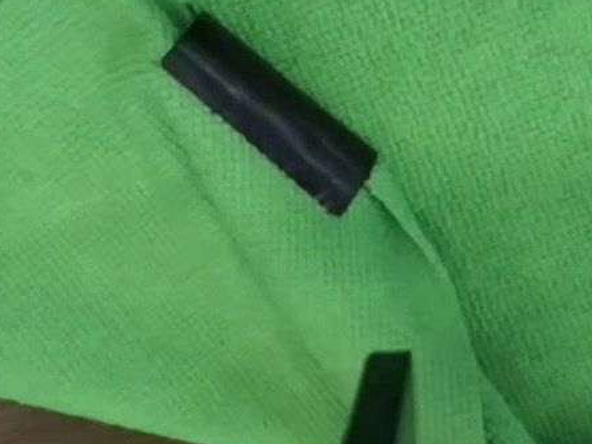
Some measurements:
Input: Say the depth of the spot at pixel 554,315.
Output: about 8.5 in
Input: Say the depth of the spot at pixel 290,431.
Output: about 9.5 in
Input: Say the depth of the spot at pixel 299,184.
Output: about 8.6 in
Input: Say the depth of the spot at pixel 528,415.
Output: about 8.8 in
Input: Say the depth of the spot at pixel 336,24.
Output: about 8.4 in
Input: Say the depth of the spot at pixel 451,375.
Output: about 8.6 in
